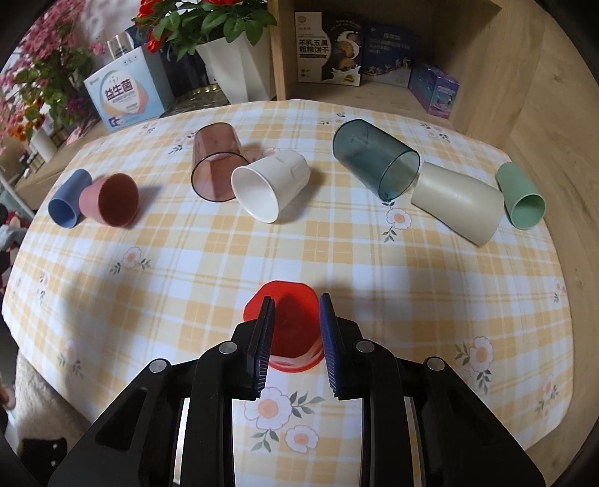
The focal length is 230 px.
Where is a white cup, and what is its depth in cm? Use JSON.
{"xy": [275, 180], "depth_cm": 20.6}
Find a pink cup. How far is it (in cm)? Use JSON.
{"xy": [111, 200], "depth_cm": 22.5}
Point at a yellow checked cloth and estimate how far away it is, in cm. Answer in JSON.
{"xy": [105, 298], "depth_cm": 20.5}
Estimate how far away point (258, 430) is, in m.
0.145
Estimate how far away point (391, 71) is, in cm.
49.2
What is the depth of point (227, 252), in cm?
23.0
